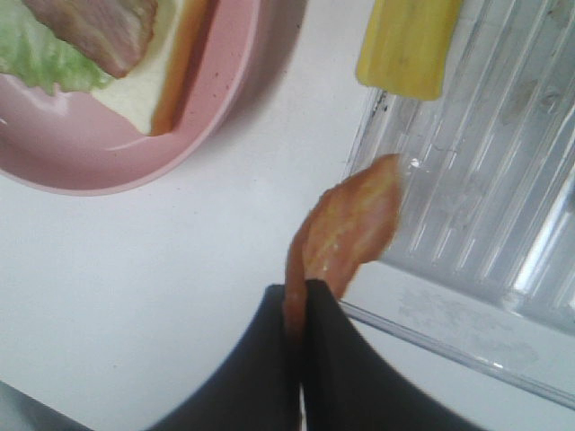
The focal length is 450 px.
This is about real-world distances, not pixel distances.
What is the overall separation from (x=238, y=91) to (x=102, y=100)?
7.0 centimetres

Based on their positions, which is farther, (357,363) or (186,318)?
(186,318)

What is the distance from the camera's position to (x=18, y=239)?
0.28 metres

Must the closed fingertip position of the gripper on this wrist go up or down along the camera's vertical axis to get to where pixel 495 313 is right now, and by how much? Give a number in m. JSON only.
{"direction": "down", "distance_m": 0.024}

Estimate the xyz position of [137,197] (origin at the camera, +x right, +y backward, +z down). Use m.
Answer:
(-0.085, -0.254, 0.000)

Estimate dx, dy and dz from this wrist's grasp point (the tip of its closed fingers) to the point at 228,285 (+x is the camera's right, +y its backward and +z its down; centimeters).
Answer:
(-3.3, -13.2, 1.7)

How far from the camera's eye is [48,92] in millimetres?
214

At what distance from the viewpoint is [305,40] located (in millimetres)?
207

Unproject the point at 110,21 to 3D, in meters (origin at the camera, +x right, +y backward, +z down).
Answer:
(-0.075, -0.191, -0.075)

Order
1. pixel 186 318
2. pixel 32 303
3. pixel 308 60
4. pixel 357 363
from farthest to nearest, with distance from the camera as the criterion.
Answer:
pixel 32 303 > pixel 186 318 > pixel 308 60 > pixel 357 363

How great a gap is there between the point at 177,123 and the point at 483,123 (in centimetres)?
14.5

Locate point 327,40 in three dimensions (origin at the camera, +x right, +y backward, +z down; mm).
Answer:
(18, -204, -71)

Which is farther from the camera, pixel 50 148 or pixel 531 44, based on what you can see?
pixel 50 148

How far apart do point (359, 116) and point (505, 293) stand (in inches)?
4.22

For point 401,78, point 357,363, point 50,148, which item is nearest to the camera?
point 357,363

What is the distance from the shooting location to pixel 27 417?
32.6 cm

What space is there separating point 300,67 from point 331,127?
3.1cm

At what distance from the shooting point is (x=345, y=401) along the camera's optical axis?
68 millimetres

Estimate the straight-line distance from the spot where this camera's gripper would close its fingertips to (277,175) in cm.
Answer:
11.6

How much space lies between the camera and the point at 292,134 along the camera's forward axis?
220mm

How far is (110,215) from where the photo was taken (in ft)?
0.86

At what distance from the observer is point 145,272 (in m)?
0.27

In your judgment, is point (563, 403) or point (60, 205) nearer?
point (563, 403)

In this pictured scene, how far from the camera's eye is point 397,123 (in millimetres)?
204

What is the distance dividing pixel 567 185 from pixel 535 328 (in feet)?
0.23

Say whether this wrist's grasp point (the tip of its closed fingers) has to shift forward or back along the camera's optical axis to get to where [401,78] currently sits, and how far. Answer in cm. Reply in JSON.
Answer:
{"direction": "forward", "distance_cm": 3.2}

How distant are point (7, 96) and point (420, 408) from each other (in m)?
0.26
